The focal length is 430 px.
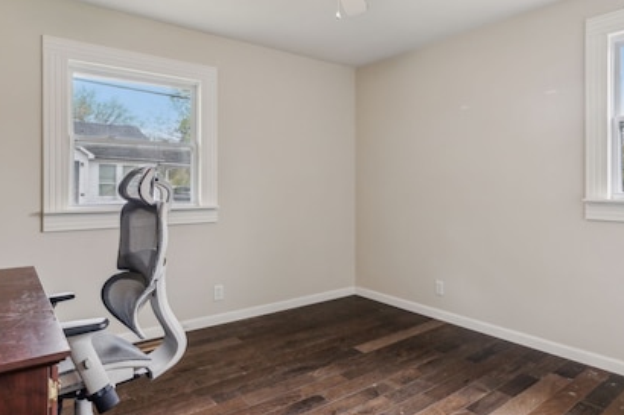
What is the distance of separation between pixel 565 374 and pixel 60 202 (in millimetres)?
3504

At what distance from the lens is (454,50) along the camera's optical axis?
136 inches

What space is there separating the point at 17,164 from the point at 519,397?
3398 mm

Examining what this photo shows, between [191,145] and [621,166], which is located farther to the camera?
[191,145]

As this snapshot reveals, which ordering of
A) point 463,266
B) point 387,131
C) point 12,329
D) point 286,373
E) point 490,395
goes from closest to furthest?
point 12,329 < point 490,395 < point 286,373 < point 463,266 < point 387,131

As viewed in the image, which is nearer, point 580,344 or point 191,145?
point 580,344

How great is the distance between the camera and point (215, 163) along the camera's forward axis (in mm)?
3769

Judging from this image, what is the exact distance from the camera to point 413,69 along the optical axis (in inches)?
152

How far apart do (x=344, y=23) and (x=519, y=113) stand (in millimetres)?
1499

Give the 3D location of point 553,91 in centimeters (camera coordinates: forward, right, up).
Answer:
(277, 168, 80)

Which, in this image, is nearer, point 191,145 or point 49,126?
point 49,126

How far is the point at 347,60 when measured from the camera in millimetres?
4266

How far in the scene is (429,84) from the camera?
3.70 metres

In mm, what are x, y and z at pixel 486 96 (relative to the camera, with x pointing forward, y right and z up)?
(3217, 1380, 877)

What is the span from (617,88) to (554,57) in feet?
1.54

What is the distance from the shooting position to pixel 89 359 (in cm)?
155

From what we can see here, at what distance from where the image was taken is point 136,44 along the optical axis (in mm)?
3402

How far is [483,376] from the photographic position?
2589 millimetres

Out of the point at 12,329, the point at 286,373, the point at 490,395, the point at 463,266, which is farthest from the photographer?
the point at 463,266

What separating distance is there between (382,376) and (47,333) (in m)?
2.00

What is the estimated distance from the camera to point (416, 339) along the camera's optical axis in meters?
3.26

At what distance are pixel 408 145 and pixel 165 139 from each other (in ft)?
6.83

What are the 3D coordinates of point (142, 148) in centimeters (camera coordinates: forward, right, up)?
(354, -127, 46)
